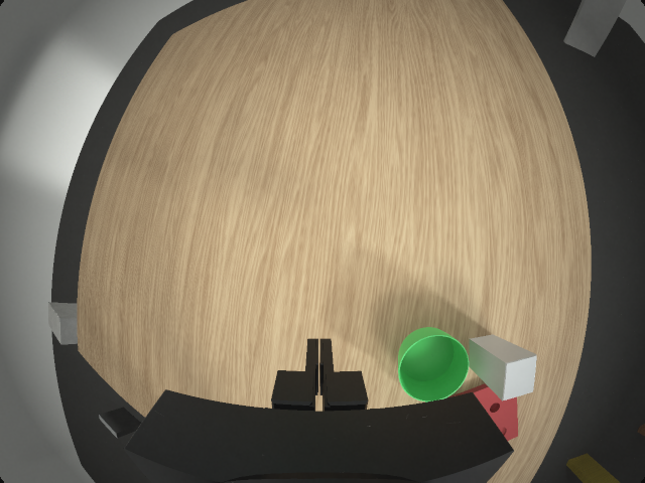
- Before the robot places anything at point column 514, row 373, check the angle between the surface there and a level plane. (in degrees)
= 0
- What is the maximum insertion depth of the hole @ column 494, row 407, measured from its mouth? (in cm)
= 0.9
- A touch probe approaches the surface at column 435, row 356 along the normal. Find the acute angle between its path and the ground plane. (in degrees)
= 90
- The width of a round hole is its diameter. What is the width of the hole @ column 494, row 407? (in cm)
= 1.5
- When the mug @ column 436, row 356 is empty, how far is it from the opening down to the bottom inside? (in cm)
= 5.3
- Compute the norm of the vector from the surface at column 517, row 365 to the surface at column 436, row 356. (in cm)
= 11.6
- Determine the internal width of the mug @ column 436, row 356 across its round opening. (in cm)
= 7.0
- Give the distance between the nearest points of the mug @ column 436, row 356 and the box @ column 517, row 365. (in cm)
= 1.8
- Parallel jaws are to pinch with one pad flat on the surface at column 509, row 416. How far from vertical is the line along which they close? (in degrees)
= 0
